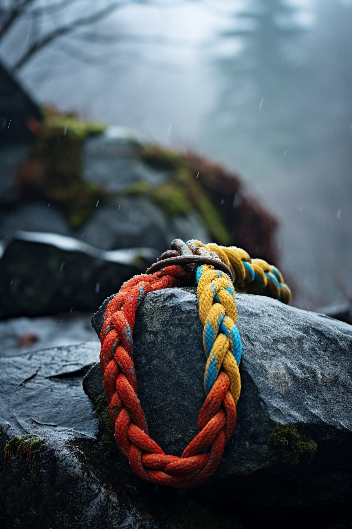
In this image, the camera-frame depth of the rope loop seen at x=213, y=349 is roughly 61.0 centimeters.
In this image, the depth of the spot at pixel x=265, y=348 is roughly 68.0 centimeters.
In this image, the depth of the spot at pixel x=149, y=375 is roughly 66.9 centimeters.
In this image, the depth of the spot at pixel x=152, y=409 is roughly 66.0 centimeters.
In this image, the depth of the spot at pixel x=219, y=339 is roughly 61.7 centimeters.
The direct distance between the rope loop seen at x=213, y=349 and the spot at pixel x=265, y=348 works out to 11.3 centimeters.
